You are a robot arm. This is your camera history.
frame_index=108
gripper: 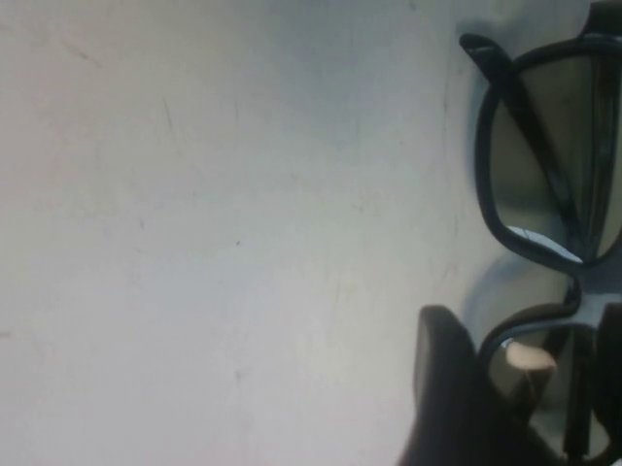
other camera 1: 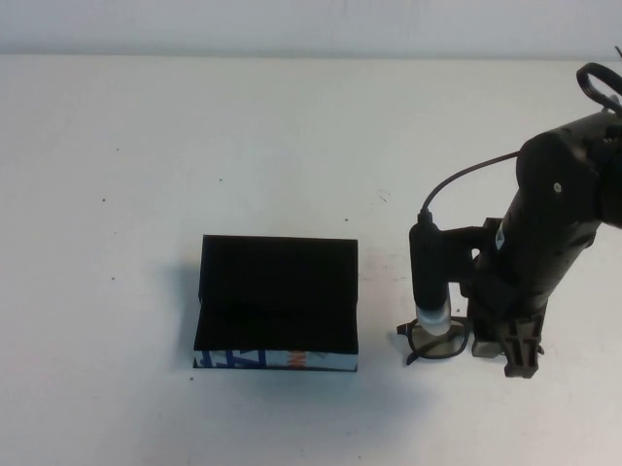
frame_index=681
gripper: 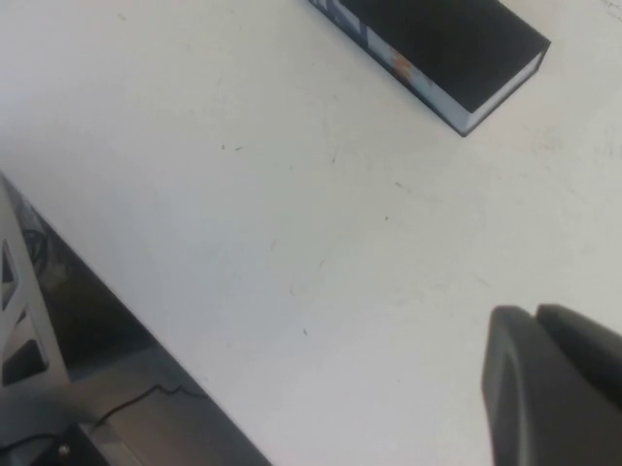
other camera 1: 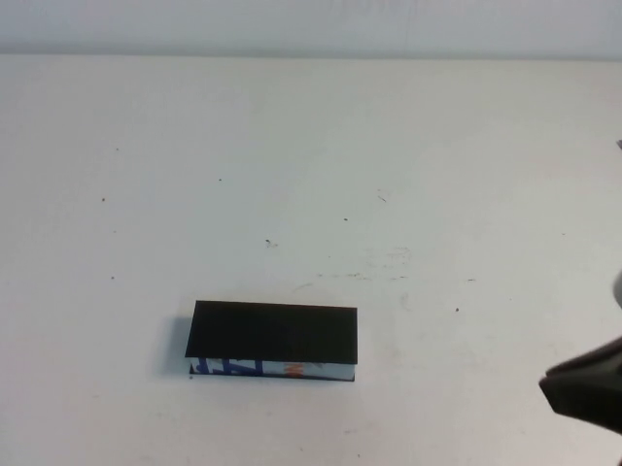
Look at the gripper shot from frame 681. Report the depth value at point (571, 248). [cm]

36.2 cm.

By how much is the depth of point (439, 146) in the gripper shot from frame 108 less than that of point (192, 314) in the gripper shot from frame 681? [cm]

21.5 cm.

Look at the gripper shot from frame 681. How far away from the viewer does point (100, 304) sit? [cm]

39.8 cm.

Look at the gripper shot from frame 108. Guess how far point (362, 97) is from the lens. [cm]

16.6 cm.

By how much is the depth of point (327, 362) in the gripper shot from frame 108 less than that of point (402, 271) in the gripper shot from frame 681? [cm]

17.9 cm.

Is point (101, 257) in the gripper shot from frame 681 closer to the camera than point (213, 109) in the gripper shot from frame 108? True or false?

False.

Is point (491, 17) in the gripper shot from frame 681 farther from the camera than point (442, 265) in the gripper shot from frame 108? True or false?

True.

